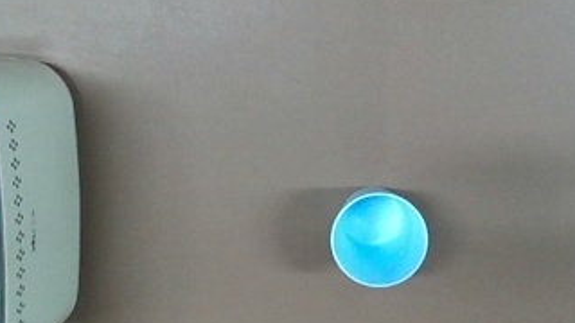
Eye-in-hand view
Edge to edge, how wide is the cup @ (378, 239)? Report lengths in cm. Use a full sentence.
The real width of the cup @ (378, 239) is roughly 8.4 centimeters.
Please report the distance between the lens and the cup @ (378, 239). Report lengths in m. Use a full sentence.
Seen from the camera, the cup @ (378, 239) lies at a depth of 0.622 meters.
